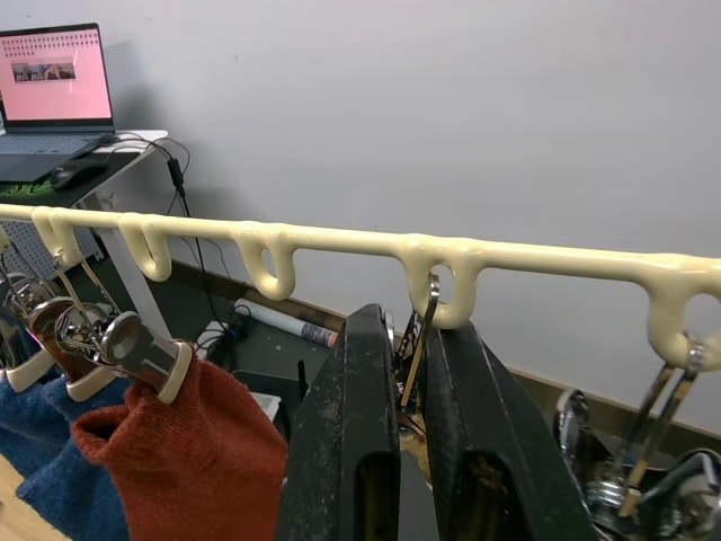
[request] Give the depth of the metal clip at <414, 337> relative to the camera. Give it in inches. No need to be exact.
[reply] 4 in or so.
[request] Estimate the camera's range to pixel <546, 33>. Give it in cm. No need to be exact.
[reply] About 66 cm from the camera.
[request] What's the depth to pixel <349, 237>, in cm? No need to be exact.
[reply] Estimated at 9 cm.
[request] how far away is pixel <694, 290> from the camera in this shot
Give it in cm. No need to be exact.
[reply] It's roughly 7 cm from the lens.
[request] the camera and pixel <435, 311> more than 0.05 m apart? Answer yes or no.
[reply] yes
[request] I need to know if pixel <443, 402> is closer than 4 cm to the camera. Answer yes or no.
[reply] no
